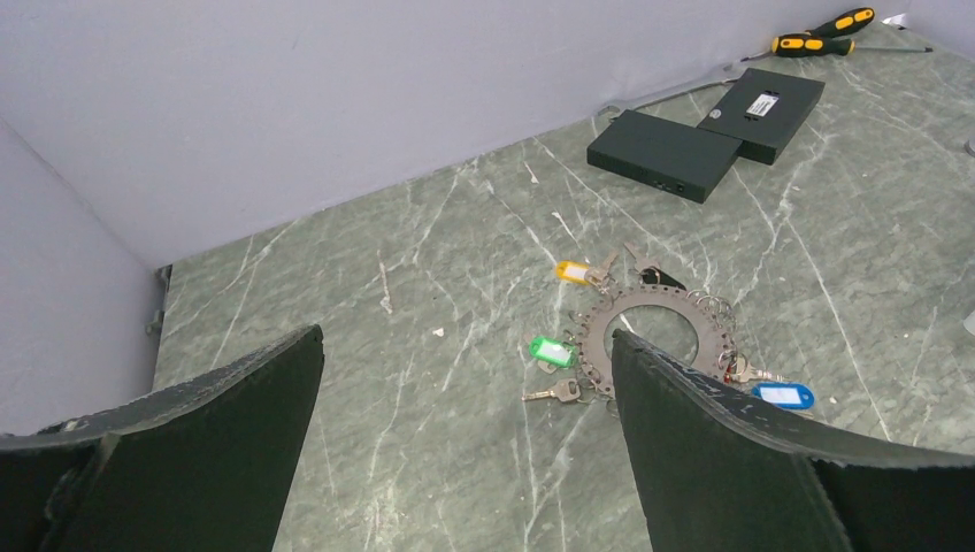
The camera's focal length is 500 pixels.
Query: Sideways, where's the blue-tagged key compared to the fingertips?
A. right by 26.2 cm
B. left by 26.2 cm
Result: A
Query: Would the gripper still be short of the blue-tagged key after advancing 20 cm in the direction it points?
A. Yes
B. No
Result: B
